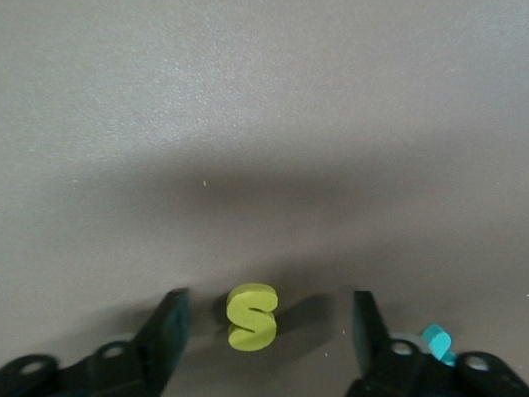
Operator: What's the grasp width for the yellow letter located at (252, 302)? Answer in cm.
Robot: 1.8 centimeters
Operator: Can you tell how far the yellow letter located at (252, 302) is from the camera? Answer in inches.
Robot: 6.0 inches
